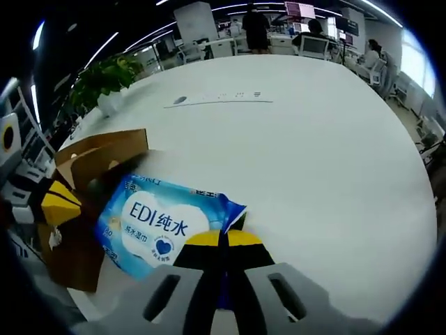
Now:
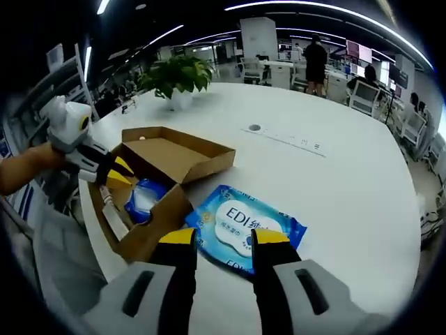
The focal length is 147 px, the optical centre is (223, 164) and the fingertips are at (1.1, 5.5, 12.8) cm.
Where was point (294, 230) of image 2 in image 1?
[225, 215]
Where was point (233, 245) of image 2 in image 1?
[142, 257]
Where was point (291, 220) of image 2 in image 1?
[219, 198]
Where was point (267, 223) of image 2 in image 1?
[181, 214]
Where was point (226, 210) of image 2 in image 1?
[130, 208]
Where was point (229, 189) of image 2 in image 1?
[133, 179]
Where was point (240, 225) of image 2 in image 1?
[145, 226]
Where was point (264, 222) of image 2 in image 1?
[177, 213]
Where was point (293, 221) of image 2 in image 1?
[222, 200]
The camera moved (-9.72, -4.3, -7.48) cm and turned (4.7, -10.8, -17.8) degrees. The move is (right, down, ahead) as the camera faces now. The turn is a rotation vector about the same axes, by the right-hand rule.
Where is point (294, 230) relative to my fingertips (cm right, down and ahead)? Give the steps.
Same point in image 1: (225, 215)
Lens distortion: too large to triangulate
Estimated depth ≈ 18.8 cm
Right of the camera ≈ 10.8 cm
Down from the camera ≈ 10.0 cm
From the fingertips = (right, down, depth) - fingertips = (10.8, 10.0, 18.8) - (1.1, 5.5, 12.8) = (9.7, 4.5, 6.0) cm
Is that point where the fingertips would close? no
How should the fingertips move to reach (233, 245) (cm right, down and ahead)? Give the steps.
Same point in image 1: (142, 257)
Lens distortion: too large to triangulate
Estimated depth ≈ 18.9 cm
Right of the camera ≈ 1.4 cm
Down from the camera ≈ 11.6 cm
From the fingertips = (right, down, depth) - fingertips = (1.4, 11.6, 18.9) - (1.1, 5.5, 12.8) = (0.3, 6.1, 6.1) cm
Is that point where the fingertips would close? no
